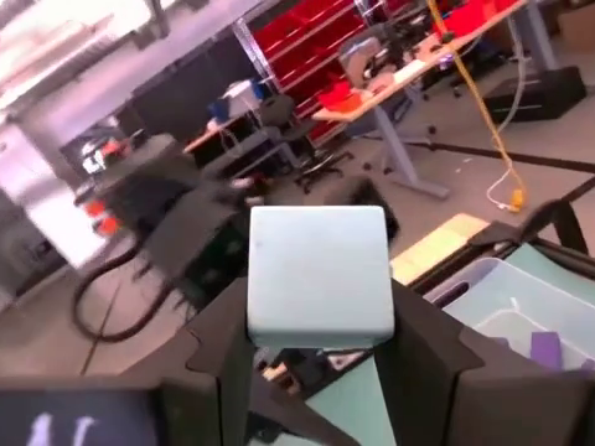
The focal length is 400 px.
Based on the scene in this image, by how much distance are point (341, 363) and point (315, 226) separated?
54.7 centimetres

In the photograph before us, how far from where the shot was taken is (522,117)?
109.70 inches

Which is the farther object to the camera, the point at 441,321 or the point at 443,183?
the point at 443,183

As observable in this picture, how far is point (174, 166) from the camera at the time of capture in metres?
0.245

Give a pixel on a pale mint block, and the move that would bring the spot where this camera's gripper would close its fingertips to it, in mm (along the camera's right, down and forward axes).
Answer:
(319,278), offset (3, -8, -25)

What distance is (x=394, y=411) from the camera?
0.278 ft

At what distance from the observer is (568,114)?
2547 millimetres

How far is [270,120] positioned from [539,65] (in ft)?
6.771

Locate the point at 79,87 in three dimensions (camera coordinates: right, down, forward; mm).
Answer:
(-2181, -1361, 3837)

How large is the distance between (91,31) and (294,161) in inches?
90.01

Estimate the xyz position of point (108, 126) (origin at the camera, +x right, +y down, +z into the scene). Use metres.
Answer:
(-1.923, -0.976, 3.922)

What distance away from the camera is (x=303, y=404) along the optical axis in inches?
7.37

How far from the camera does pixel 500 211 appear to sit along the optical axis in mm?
2117

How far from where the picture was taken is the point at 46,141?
3904 mm

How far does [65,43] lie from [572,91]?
13.384 ft

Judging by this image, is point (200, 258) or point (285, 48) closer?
point (200, 258)

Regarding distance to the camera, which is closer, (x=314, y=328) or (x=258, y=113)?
(x=314, y=328)

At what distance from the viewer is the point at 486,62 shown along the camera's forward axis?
12.433 ft
